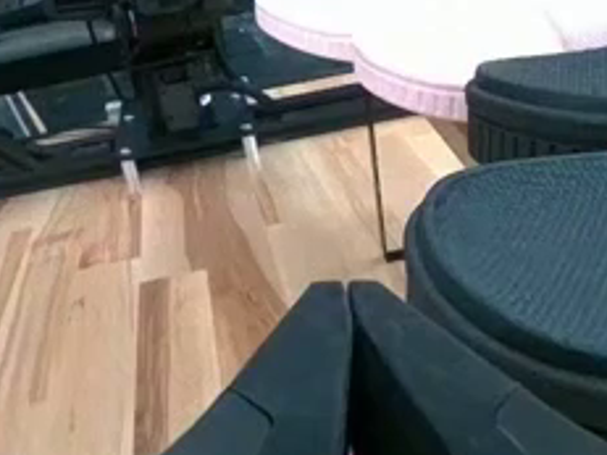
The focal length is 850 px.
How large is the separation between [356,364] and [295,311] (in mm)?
11

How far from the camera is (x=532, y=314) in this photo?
128 millimetres

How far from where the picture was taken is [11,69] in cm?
106.3

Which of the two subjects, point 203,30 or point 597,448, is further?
point 203,30

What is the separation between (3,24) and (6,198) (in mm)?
504

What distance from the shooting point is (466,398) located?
7.4 cm

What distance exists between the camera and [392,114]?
2.556 ft

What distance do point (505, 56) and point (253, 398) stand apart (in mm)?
210

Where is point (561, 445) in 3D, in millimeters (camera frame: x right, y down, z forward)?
(19, 16, 66)

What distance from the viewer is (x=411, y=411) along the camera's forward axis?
0.074 m

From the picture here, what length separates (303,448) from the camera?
6.5cm

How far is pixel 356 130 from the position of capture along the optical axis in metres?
0.759

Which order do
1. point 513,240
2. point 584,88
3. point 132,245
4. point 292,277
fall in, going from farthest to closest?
point 132,245, point 292,277, point 584,88, point 513,240

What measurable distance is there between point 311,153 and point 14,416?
36.1 centimetres

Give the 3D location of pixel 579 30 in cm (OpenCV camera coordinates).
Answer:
(8.4, -6.0, 25.9)

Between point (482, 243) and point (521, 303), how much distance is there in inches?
0.78

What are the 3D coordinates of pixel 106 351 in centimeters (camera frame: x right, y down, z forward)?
(-11.1, 6.9, 48.1)

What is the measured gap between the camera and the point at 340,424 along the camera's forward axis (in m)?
0.070

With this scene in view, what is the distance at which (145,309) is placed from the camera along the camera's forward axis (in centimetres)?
51.9

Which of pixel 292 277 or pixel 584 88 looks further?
pixel 292 277

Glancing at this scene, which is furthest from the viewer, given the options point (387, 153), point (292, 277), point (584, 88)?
point (387, 153)

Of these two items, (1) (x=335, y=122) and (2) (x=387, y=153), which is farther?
(1) (x=335, y=122)

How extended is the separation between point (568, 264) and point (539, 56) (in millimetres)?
121
